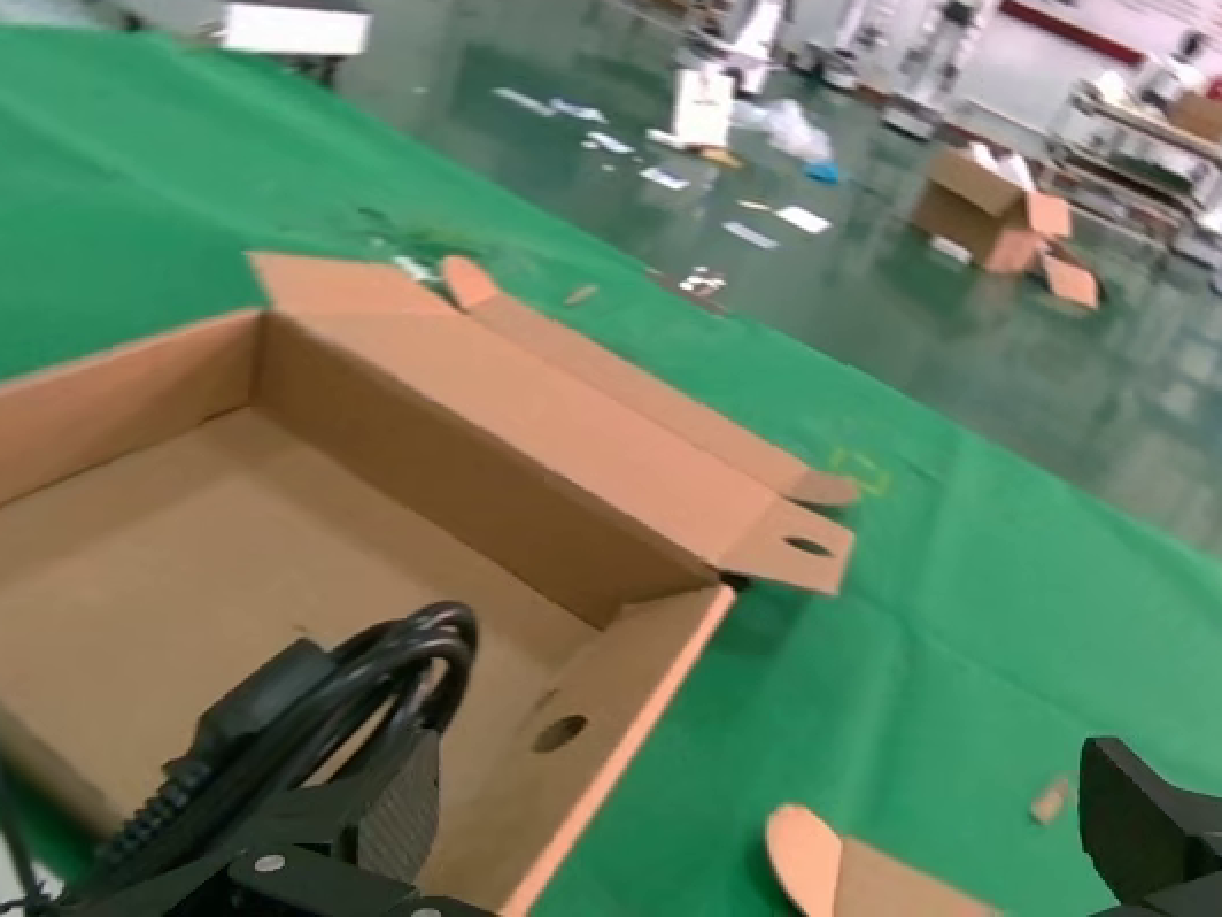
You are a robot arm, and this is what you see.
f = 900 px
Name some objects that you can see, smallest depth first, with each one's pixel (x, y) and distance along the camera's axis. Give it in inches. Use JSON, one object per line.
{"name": "open brown cardboard box", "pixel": [1009, 228], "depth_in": 156.1}
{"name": "clear plastic bag", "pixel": [789, 129], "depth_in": 186.2}
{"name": "white humanoid robot", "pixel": [1158, 83], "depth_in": 213.1}

